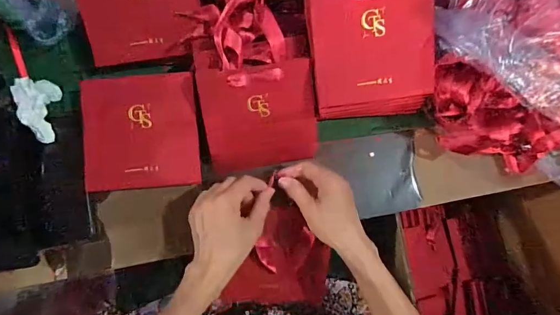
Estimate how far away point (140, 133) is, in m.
0.429
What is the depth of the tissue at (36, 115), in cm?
45.3
